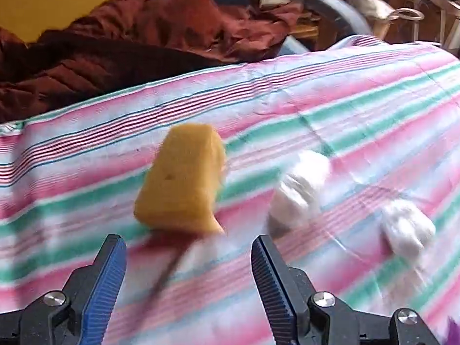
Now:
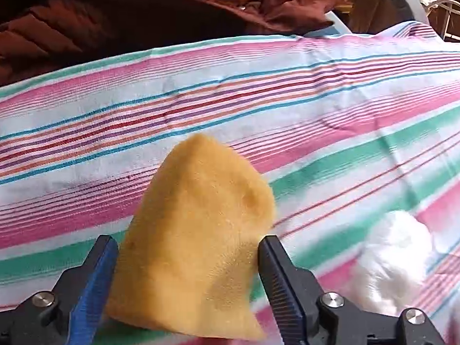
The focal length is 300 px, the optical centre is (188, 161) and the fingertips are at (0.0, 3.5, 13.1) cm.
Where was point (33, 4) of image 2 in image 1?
[62, 58]
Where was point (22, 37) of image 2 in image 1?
[57, 80]
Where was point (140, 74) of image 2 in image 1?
[140, 97]
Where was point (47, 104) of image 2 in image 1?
[84, 117]
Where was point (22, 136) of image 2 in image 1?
[70, 135]
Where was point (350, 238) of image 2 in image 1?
[276, 173]
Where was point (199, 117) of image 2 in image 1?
[177, 116]
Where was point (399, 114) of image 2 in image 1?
[318, 101]
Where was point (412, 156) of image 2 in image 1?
[327, 125]
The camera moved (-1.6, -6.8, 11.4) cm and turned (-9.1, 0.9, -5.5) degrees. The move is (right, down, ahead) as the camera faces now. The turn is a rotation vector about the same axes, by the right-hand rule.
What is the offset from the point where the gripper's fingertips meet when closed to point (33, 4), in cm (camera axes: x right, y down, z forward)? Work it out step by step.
Same point in image 1: (62, 58)
Lens distortion: too large to triangulate
Depth ≈ 23.8 cm
Right of the camera ≈ -15.4 cm
Down from the camera ≈ -15.6 cm
From the fingertips = (right, down, depth) - fingertips = (-15.4, -15.6, 23.8) - (0.0, 3.5, 13.1) = (-15.4, -19.1, 10.7) cm
If I closed now, would that point be between the fingertips? no
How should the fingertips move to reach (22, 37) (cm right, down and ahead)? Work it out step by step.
Same point in image 1: (57, 80)
Lens distortion: too large to triangulate
Depth ≈ 22.7 cm
Right of the camera ≈ -15.2 cm
Down from the camera ≈ -11.4 cm
From the fingertips = (right, down, depth) - fingertips = (-15.2, -11.4, 22.7) - (0.0, 3.5, 13.1) = (-15.2, -14.9, 9.6) cm
If I closed now, would that point be between the fingertips? no
